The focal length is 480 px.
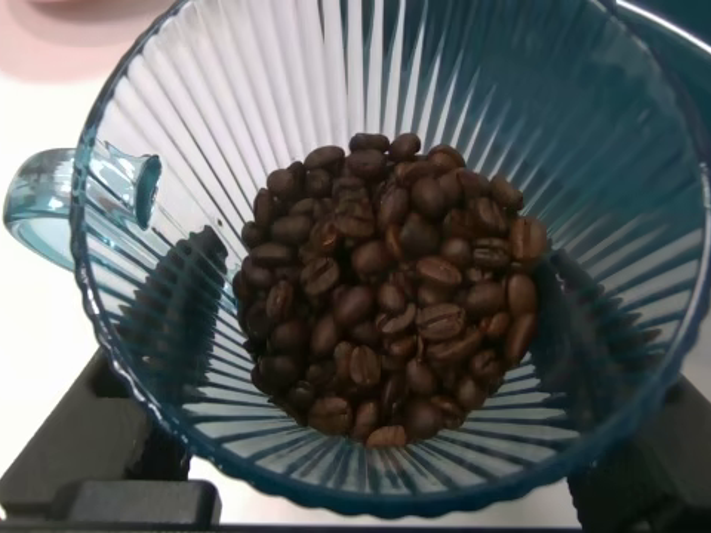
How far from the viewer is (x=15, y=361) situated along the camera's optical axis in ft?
0.695

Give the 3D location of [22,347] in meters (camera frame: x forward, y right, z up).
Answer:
(0.214, -0.155, -0.038)

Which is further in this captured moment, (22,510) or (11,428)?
(11,428)

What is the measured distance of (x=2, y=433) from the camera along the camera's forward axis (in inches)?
7.80

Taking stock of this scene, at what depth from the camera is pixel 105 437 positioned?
0.079 meters

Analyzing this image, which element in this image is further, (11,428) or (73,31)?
(73,31)

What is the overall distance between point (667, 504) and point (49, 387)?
228 millimetres

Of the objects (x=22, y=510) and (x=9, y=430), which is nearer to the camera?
(x=22, y=510)

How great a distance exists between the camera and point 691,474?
76mm

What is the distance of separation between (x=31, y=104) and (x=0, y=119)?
0.020 metres

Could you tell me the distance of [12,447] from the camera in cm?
19.6

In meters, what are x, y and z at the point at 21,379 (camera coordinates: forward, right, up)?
(0.208, -0.152, -0.051)

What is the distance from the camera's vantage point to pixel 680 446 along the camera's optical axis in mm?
81

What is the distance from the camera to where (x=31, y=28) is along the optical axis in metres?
0.313

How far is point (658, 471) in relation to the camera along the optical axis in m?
0.078

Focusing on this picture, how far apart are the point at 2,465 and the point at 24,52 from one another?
0.260 meters

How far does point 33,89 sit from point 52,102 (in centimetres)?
2.0

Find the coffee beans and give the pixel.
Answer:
(385, 289)
